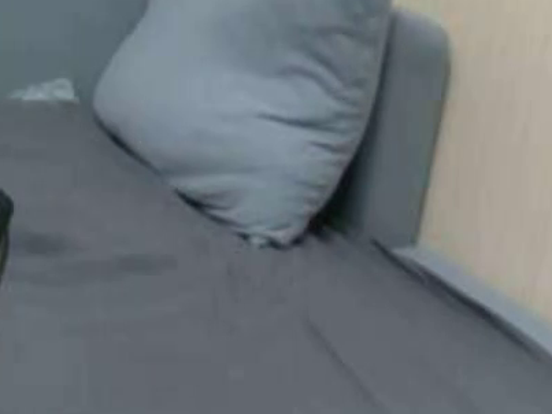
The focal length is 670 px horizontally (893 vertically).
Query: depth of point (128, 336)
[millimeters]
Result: 606 mm
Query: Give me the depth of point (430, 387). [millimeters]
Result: 687 mm
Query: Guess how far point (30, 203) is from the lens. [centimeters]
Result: 81.4 cm
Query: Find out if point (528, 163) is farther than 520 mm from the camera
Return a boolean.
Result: True
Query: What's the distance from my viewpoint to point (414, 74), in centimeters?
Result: 104.4 cm
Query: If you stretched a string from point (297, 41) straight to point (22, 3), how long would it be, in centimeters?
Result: 59.8 cm
